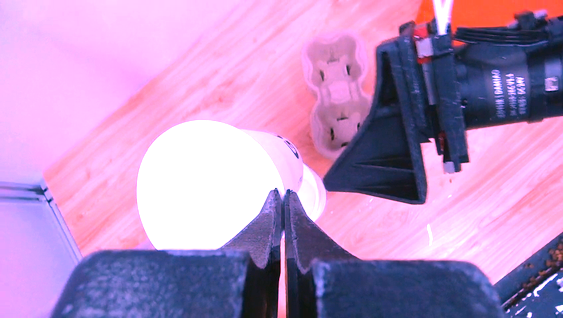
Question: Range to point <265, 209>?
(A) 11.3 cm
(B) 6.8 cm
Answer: A

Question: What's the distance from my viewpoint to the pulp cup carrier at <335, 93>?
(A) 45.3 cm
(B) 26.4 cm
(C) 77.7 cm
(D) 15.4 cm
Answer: A

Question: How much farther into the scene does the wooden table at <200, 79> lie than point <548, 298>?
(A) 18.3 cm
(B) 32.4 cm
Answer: A

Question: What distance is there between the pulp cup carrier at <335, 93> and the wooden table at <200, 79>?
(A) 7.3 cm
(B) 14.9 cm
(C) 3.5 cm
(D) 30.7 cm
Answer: D

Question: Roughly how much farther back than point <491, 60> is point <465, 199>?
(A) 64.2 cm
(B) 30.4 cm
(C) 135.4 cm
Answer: B

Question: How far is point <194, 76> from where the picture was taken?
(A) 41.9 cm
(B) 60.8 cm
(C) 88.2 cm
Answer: B

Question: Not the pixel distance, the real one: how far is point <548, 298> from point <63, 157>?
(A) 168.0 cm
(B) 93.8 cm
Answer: B

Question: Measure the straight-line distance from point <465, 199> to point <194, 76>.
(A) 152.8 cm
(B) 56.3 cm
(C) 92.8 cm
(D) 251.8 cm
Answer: B

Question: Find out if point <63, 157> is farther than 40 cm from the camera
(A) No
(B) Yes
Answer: B

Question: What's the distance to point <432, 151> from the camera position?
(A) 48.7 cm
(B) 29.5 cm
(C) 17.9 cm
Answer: A

